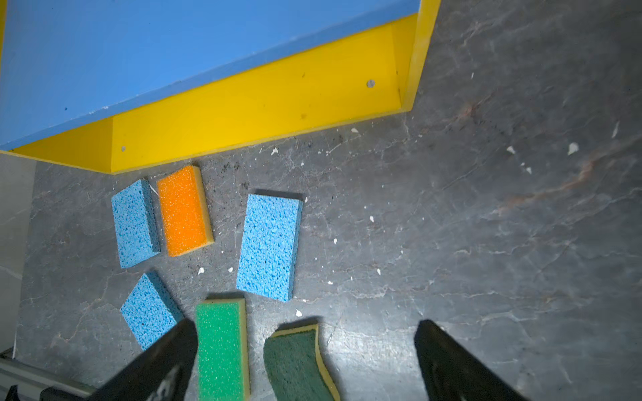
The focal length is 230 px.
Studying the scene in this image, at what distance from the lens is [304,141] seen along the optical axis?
30.2cm

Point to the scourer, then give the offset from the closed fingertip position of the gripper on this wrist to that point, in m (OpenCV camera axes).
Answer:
(295,364), offset (-0.011, 0.123, 0.159)

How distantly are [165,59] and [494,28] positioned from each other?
0.335 m

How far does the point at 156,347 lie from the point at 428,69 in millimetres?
327

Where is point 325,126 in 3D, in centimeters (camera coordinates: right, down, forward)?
(2.4, -8.8, 28.7)

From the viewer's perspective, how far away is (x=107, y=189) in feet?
1.385

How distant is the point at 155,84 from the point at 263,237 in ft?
0.611

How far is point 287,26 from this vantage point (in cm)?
15.8

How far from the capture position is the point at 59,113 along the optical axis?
24.1cm

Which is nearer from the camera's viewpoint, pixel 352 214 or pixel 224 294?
pixel 352 214

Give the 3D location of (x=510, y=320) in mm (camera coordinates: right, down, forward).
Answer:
(196, 108, 215)

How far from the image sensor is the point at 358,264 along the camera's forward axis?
264 millimetres

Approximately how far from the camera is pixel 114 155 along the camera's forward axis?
1.331ft

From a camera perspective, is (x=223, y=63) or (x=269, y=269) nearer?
(x=223, y=63)

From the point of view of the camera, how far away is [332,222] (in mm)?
279

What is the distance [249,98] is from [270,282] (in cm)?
24.1

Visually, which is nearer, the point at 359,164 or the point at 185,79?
the point at 185,79

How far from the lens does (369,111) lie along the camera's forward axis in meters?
0.267
